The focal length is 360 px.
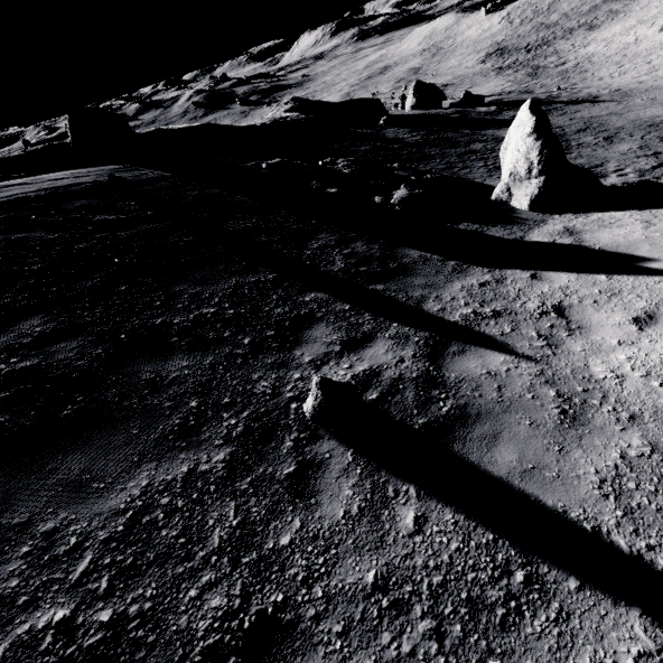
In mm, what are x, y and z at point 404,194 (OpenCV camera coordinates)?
(2263, -4241, 11289)

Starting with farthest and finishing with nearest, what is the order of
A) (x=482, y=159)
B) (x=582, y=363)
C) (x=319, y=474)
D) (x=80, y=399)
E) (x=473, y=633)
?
(x=482, y=159)
(x=582, y=363)
(x=80, y=399)
(x=319, y=474)
(x=473, y=633)

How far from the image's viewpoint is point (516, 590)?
2.57 m

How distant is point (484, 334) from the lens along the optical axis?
211 inches

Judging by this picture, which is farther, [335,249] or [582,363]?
[335,249]

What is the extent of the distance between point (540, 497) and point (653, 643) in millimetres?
1054

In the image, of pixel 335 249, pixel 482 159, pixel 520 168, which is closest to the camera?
pixel 335 249

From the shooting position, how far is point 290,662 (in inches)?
89.6

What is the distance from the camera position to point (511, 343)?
514 cm

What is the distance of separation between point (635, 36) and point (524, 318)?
269 feet

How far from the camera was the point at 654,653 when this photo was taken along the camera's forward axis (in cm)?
226

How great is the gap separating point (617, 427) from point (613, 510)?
109cm

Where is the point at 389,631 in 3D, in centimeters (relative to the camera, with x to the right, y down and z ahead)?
(39, 205, 240)

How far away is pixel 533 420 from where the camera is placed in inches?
154

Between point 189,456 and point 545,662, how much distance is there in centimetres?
322

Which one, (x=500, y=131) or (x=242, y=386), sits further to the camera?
(x=500, y=131)

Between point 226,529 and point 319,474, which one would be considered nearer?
point 226,529

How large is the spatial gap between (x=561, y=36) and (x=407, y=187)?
319ft

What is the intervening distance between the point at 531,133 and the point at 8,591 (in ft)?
44.0

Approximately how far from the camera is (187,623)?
8.00 feet

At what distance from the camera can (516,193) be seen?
429 inches

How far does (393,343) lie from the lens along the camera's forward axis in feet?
17.2

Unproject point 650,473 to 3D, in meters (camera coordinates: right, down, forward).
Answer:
(2.95, 1.32, 3.32)
